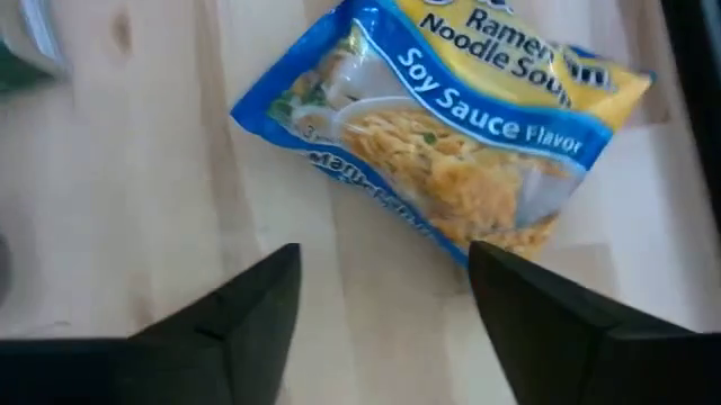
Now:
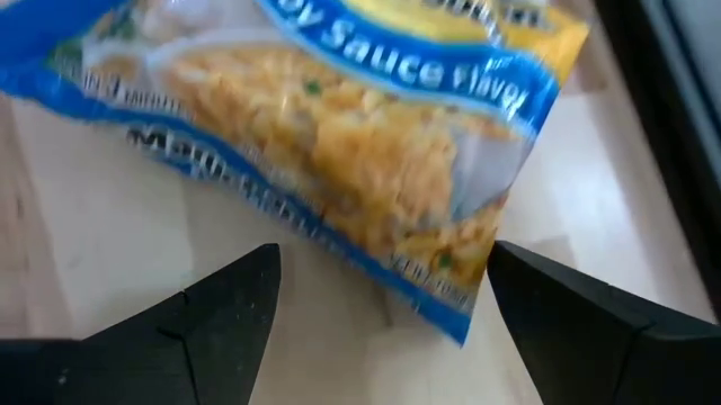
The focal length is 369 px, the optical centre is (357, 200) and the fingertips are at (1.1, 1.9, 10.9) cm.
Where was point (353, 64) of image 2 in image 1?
[457, 122]
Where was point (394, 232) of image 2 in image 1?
[474, 232]
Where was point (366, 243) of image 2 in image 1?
[454, 238]
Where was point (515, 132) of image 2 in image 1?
[569, 170]
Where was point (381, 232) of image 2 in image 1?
[465, 232]
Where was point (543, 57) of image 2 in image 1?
[600, 114]
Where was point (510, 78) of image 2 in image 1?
[570, 132]
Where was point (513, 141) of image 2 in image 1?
[566, 176]
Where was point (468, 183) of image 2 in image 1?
[528, 205]
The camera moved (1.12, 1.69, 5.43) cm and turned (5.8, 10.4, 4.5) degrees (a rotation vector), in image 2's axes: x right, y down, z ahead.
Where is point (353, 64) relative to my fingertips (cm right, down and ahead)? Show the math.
Same point in image 1: (457, 122)
Lens distortion: small
With the camera's turn undone = (457, 122) rotated by (-5.8, -10.4, -4.5) degrees = (382, 157)
Disparity in y = 157 - 64 = 93 px
Pixels from centre = 157 - 200 = -43 px
Depth = (focal length * move down - pixels from centre * move ahead) / disparity = (369 * 1.69 - (-43) * 5.43) / 93 = (623.61 - (-233.49)) / 93 = 857.1 / 93 = 9.2 cm
Right of the camera = (x - centre x) * depth / focal length = (353 - 357) * 9.2 / 369 = -0.1 cm
Down from the camera = (y - centre y) * depth / focal length = (64 - 200) * 9.2 / 369 = -3.4 cm
Offset = (right, down, depth) - fingertips = (-0.1, -3.4, 9.2) - (1.1, 1.9, 10.9) = (-1.2, -5.3, -1.7) cm
Would the fingertips close on that exact spot? no
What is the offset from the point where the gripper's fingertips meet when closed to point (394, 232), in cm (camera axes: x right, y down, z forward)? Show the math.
Same point in image 1: (474, 232)
Lens distortion: small
With the camera's turn undone = (474, 232) rotated by (-5.8, -10.4, -4.5) degrees = (408, 262)
Disparity in y = 262 - 232 = 30 px
Pixels from centre = 262 - 200 = 62 px
Depth = (focal length * move down - pixels from centre * move ahead) / disparity = (369 * 1.69 - 62 * 5.43) / 30 = (623.61 - 336.66) / 30 = 286.95 / 30 = 9.6 cm
Right of the camera = (x - centre x) * depth / focal length = (394 - 357) * 9.6 / 369 = 1.0 cm
Down from the camera = (y - centre y) * depth / focal length = (232 - 200) * 9.6 / 369 = 0.8 cm
Offset = (right, down, depth) - fingertips = (1.0, 0.8, 9.6) - (1.1, 1.9, 10.9) = (-0.1, -1.1, -1.3) cm
Would the fingertips close on that exact spot? maybe
